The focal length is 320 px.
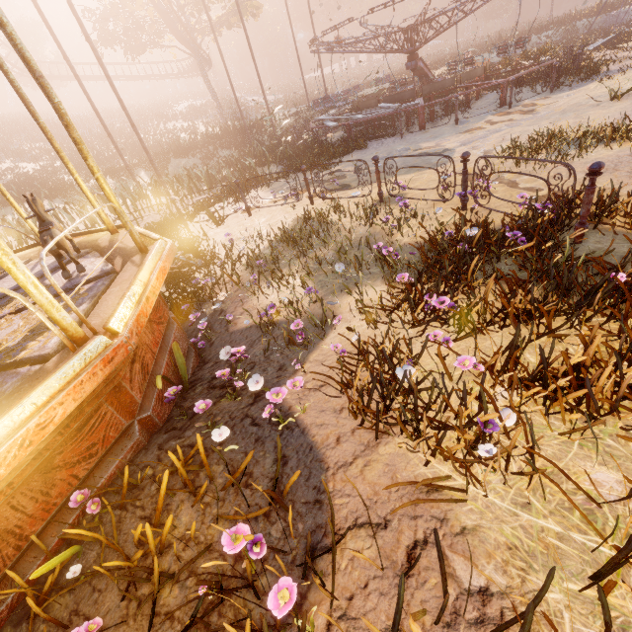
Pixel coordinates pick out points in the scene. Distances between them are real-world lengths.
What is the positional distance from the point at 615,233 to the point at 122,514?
597 centimetres

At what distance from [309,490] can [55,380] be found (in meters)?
1.82

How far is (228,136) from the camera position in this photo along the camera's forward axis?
22719 millimetres

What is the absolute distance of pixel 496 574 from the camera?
1.45m

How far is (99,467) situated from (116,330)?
1235mm

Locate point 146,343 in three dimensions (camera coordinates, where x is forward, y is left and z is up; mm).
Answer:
(3488, 1870, -300)

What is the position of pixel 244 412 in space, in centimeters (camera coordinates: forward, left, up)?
(313, 71, -95)

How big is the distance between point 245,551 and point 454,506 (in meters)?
1.27

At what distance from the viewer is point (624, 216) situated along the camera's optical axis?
161 inches

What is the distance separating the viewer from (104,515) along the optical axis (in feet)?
8.07

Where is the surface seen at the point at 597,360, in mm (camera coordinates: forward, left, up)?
(2438, -2175, -347)

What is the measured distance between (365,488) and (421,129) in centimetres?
1432

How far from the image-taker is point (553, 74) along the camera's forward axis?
38.4ft

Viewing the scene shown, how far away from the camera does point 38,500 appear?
2213mm

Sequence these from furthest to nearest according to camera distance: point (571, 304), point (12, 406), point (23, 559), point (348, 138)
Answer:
point (348, 138), point (571, 304), point (23, 559), point (12, 406)

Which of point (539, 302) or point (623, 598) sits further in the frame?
point (539, 302)

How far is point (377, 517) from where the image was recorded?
1.92 meters

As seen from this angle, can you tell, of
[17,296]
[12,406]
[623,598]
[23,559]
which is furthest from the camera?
[23,559]

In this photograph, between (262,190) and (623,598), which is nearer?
(623,598)

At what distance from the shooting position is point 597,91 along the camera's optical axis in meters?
10.1

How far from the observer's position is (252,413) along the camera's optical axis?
311cm

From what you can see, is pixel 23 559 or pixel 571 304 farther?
pixel 571 304

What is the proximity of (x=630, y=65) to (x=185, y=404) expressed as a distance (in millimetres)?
16856
